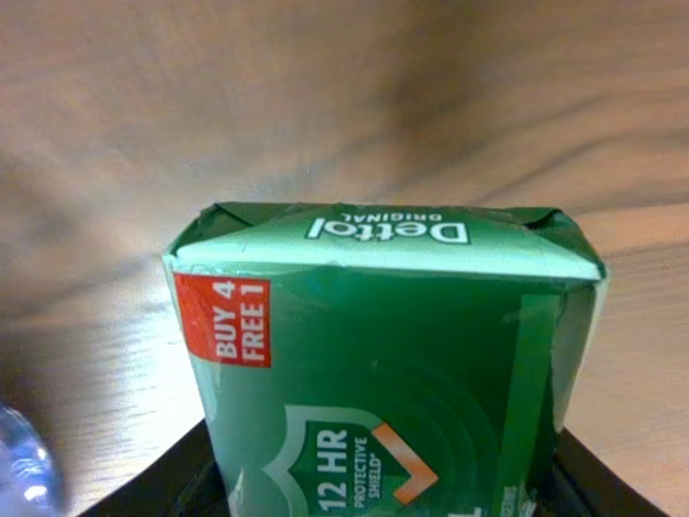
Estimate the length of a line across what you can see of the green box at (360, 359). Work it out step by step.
Physical size ≈ 4.8 cm
Endpoints: (191, 359), (580, 359)
Size in the image = 580 − 191 = 389 px
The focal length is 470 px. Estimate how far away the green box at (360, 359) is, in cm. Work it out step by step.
Depth = focal length × physical size ÷ size in the image = 470 × 4.8 ÷ 389 = 5.8 cm
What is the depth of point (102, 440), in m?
0.202
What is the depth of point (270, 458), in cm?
6.1
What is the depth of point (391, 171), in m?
0.163
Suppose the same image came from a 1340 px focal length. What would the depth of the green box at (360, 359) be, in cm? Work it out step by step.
Depth = focal length × physical size ÷ size in the image = 1340 × 4.8 ÷ 389 = 16.5 cm
